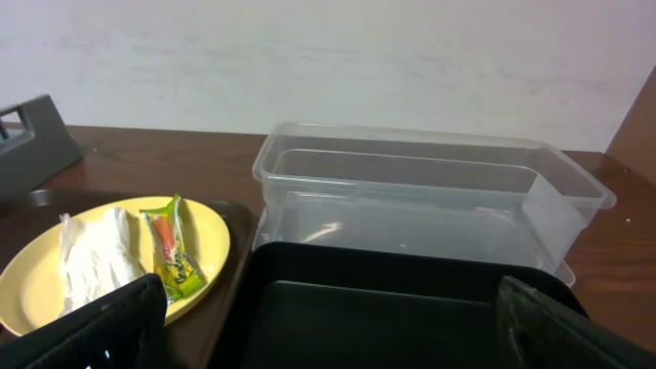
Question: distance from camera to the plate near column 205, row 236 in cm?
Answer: 35

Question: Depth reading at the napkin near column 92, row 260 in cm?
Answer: 30

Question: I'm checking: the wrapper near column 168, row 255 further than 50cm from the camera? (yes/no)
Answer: No

